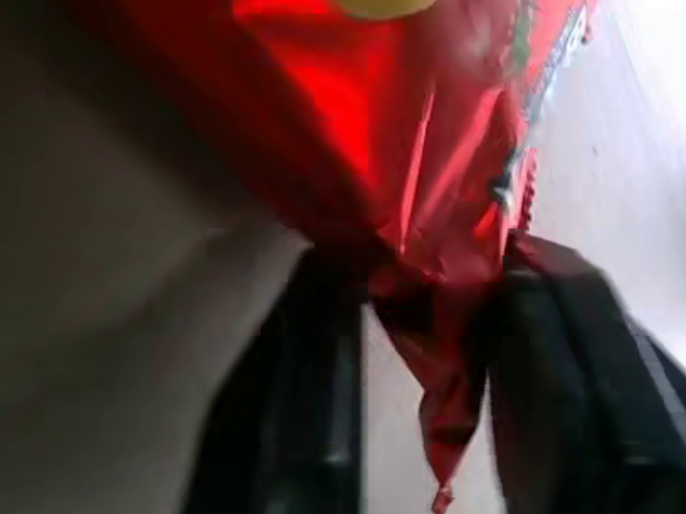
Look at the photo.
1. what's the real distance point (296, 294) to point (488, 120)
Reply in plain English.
About 1.3 inches.
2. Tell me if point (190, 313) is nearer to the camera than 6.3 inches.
yes
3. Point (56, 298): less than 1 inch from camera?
no
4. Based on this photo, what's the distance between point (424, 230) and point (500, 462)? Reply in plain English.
Roughly 1.1 inches in a straight line.
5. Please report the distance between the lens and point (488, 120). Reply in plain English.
Somewhere near 3.3 inches.
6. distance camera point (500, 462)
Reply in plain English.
3.1 inches, roughly.
